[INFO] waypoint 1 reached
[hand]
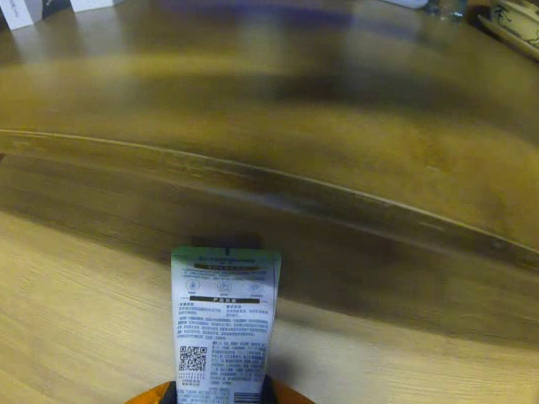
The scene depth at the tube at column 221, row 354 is 0.102 m.
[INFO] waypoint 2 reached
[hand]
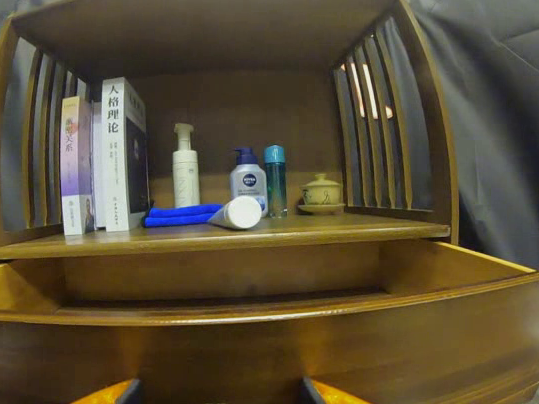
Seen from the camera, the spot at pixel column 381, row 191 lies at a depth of 0.527 m.
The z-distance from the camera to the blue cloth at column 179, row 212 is 0.479 m.
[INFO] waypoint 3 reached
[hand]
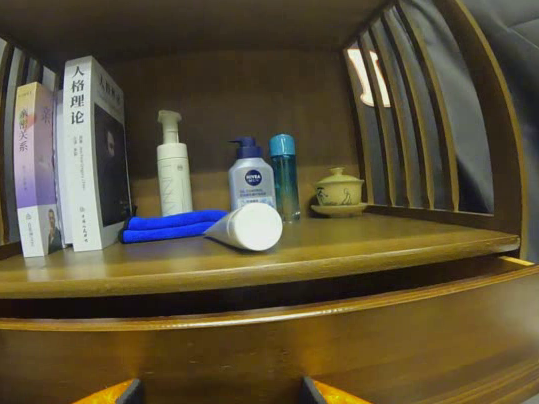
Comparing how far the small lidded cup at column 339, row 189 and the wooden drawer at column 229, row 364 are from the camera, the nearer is the wooden drawer.
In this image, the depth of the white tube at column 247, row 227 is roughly 0.231 m.
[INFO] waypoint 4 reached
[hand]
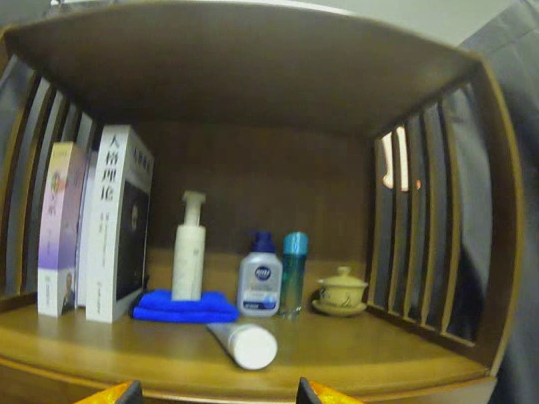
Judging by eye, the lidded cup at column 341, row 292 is 0.463 m from the camera.
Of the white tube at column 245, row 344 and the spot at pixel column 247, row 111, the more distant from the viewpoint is the spot at pixel column 247, row 111.
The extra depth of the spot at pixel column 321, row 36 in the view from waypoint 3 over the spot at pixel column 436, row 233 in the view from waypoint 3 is 0.233 m.
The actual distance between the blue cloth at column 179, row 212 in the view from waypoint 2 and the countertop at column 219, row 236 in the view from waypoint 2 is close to 0.188 m.
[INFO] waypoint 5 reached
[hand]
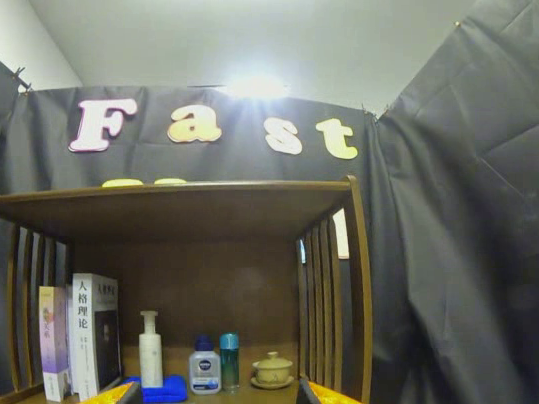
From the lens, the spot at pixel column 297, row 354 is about 0.645 m away.
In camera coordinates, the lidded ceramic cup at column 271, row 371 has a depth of 0.541 m.
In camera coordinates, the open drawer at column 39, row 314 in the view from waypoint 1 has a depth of 0.146 m.
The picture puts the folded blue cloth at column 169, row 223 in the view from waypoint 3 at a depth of 0.367 m.
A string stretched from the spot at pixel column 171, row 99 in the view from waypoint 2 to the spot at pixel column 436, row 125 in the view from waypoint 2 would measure 0.513 m.
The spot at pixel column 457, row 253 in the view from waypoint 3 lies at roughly 0.217 m from the camera.
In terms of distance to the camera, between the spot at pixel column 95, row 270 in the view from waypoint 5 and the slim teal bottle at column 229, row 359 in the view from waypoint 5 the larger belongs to the spot at pixel column 95, row 270 in the view from waypoint 5.
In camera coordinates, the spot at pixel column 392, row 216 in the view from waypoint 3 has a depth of 0.458 m.
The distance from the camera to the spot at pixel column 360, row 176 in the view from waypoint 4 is 0.605 m.
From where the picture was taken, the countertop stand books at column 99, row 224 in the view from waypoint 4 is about 0.338 m away.
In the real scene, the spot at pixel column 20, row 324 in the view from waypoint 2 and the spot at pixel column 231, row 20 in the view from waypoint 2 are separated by 0.529 m, point to point.
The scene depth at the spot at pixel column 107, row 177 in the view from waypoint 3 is 0.366 m.
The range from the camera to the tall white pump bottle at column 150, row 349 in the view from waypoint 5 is 0.521 m.
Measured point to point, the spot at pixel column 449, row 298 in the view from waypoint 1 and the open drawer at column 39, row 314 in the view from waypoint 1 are 0.246 m apart.
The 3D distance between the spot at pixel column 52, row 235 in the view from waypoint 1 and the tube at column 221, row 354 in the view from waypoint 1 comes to 0.151 m.
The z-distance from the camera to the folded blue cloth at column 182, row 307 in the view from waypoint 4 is 0.371 m.
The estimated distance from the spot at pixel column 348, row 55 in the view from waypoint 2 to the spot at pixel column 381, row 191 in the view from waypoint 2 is 0.320 m.
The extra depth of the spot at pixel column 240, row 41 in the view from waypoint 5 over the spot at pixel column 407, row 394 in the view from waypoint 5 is 1.463 m.
